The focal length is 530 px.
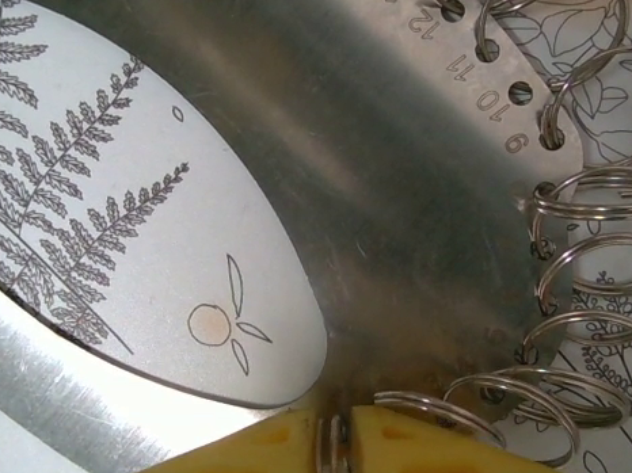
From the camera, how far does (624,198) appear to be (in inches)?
3.73

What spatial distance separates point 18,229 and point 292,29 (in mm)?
66

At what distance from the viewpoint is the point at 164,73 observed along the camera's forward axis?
0.335 ft

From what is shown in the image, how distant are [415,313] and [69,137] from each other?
75 millimetres

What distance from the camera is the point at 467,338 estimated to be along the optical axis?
0.317 ft

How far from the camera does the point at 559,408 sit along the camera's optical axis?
95 mm

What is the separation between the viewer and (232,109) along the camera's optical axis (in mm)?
101

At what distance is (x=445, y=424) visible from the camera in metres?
0.10

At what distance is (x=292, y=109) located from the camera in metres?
0.10

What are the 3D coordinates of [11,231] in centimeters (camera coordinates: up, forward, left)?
(0.1, 10.5, 6.0)

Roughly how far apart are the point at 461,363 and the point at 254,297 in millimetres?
40

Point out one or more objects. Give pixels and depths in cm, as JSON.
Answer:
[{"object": "plate", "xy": [338, 176], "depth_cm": 9.9}]

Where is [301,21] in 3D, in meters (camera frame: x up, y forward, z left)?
(0.041, 0.100, 0.003)

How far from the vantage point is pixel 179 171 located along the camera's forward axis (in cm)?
10.2

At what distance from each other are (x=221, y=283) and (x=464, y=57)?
0.06 m
